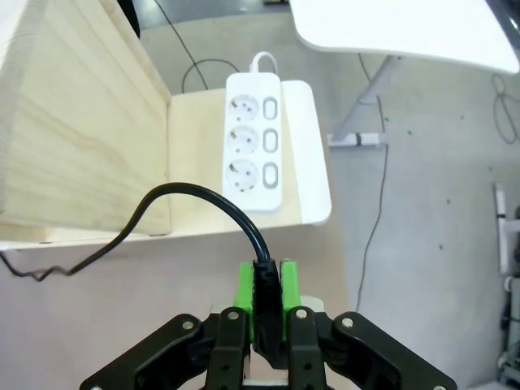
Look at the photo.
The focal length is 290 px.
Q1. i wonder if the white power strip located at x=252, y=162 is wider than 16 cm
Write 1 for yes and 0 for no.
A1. 0

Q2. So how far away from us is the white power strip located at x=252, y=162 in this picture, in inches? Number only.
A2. 13.1

